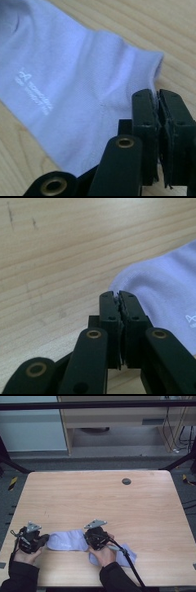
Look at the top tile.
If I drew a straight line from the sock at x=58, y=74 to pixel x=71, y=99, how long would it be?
Approx. 29 mm.

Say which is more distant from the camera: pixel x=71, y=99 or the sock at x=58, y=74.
The sock at x=58, y=74.

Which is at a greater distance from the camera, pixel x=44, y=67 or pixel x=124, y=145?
Pixel x=44, y=67.

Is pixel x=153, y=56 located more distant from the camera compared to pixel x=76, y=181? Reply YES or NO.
YES.

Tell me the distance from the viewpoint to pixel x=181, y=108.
Approx. 82 mm.

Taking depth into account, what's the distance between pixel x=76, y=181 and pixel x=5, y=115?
Approx. 119 mm.

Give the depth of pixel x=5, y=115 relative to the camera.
Approx. 164 mm.

